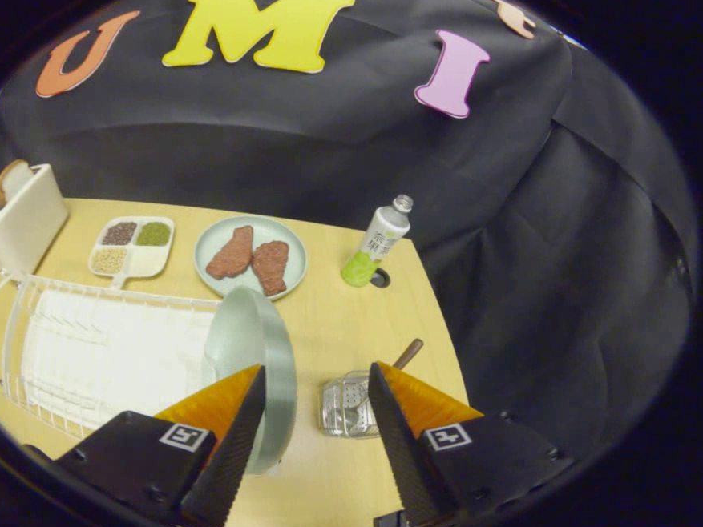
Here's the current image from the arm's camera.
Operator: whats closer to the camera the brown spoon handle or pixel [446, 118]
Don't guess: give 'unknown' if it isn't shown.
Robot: brown spoon handle
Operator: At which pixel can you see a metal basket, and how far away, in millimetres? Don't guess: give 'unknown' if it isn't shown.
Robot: [347, 405], 267 mm
